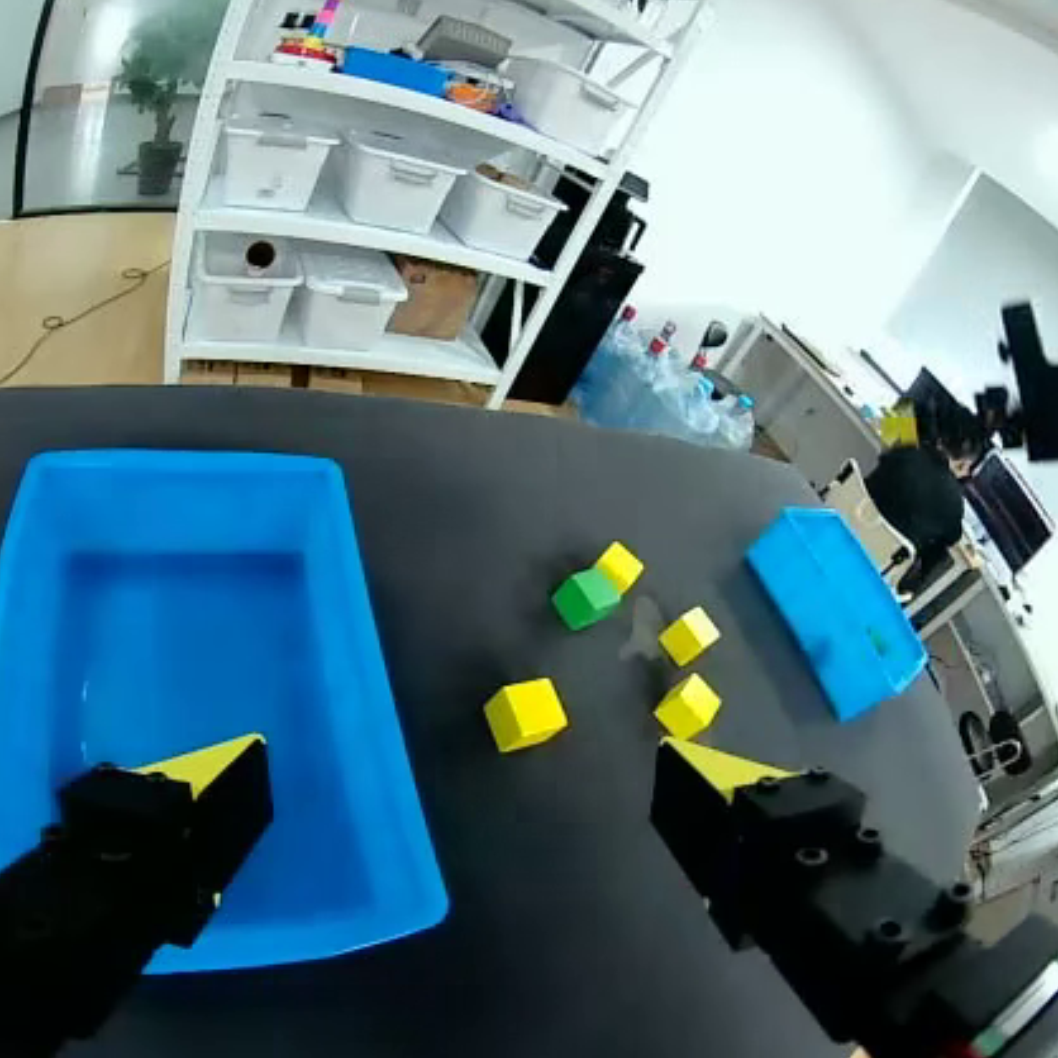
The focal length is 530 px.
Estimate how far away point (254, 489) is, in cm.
26.4
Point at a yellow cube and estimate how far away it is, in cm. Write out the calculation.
Pixel: (522, 715)
Endpoints: (492, 725), (558, 700)
Apparent size = √((558 − 492)² + (725 − 700)²) = 71 px
Real size ≈ 3.9 cm
Depth = focal length × real size ÷ apparent size = 530 × 3.9 ÷ 71 = 29.1 cm
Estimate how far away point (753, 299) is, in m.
2.455
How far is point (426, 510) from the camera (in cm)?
38.0
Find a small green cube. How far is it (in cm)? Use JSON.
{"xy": [591, 596], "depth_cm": 35.0}
